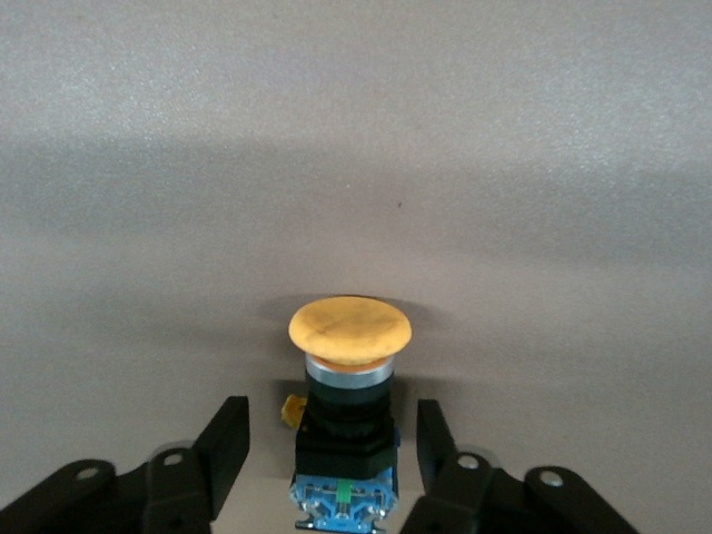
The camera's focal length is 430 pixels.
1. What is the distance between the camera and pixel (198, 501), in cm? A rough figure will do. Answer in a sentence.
The distance between the lens and pixel (198, 501) is 9 cm.
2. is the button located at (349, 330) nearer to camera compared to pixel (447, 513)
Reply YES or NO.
NO
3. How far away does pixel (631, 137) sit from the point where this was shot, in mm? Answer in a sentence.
The depth of pixel (631, 137) is 136 mm.
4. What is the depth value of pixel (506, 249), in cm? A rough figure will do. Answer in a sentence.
The distance from the camera to pixel (506, 249) is 15 cm.
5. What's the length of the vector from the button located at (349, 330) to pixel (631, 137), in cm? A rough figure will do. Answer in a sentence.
The real-world distance between the button located at (349, 330) and pixel (631, 137) is approximately 11 cm.
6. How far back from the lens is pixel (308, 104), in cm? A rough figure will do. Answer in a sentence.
Along the camera's viewing axis, pixel (308, 104) is 14 cm out.
